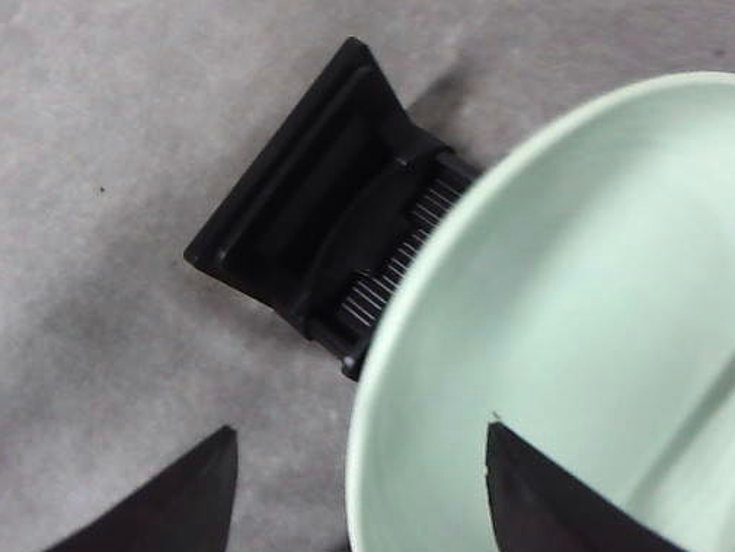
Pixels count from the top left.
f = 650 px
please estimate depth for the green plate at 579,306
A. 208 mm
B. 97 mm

A.

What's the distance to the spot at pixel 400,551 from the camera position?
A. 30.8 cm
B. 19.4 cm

B.

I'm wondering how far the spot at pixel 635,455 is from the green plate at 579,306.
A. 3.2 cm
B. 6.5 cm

B.

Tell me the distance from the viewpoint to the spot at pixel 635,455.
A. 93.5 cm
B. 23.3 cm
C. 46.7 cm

B.

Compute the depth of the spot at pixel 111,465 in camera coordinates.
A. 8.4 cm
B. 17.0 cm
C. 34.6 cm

C.

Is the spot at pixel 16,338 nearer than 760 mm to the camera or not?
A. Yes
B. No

A.

